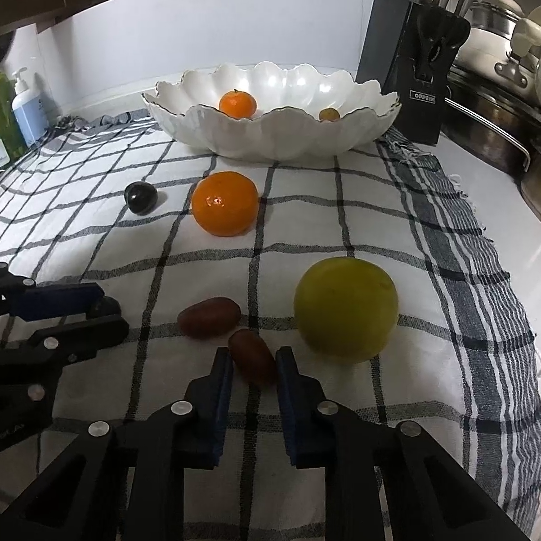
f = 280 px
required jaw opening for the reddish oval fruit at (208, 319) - 19 millimetres
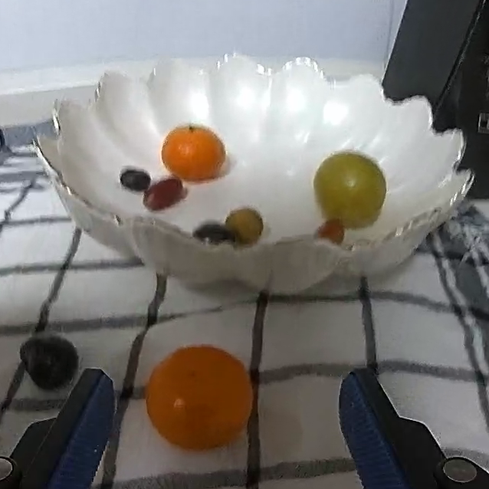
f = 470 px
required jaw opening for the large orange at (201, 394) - 44 millimetres
